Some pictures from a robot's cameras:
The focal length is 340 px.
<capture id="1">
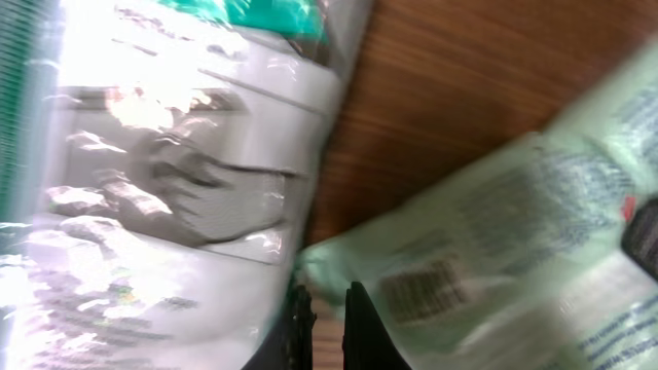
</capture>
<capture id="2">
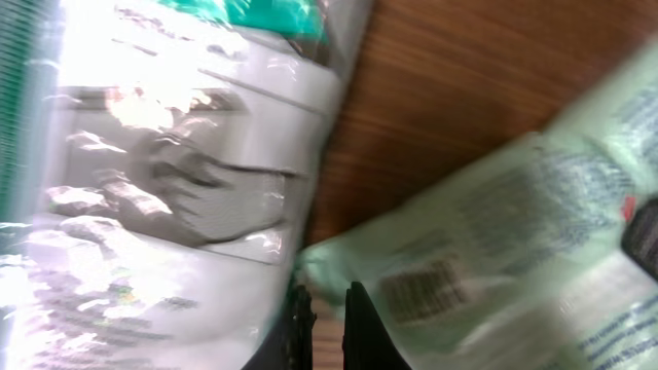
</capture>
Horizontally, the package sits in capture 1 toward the left.
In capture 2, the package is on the left.
